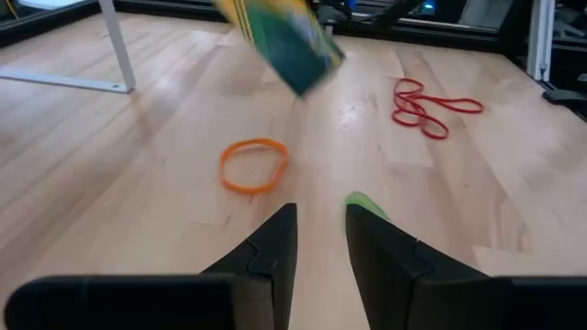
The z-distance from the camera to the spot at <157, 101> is 30.7 centimetres.
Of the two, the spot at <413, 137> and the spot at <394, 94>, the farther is the spot at <394, 94>.
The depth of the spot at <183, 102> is 30.9 centimetres.
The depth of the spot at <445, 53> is 49.0 centimetres.
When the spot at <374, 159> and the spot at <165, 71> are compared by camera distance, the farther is the spot at <165, 71>.
